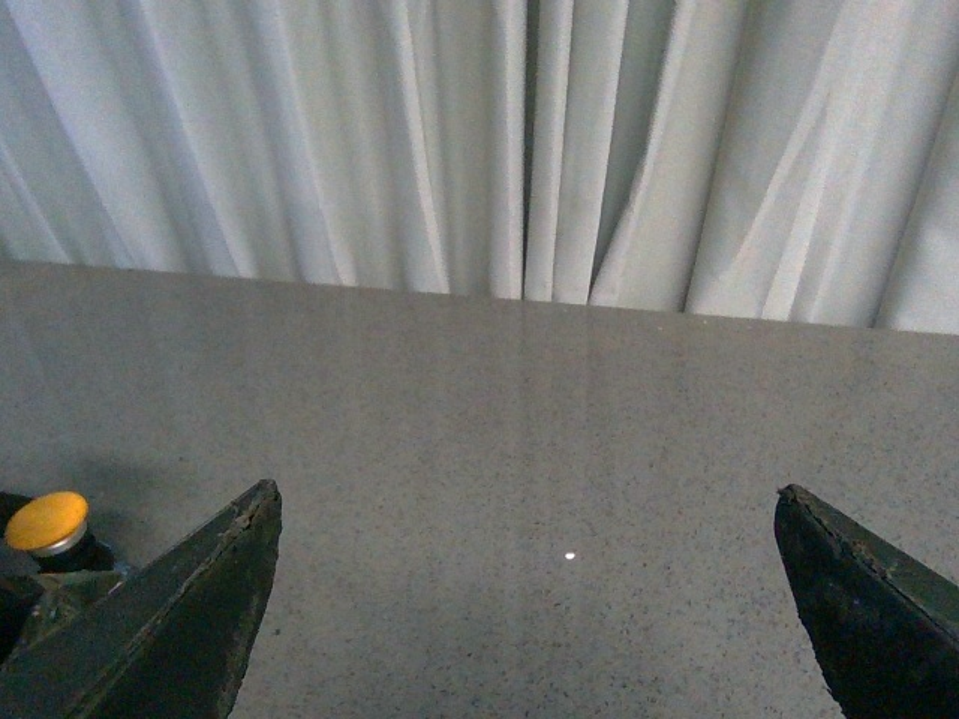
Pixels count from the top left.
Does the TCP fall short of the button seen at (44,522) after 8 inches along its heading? No.
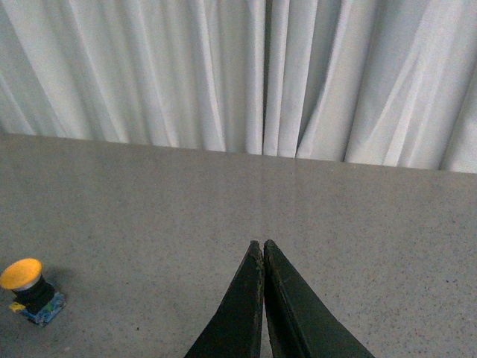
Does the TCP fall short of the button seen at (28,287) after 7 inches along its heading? No.
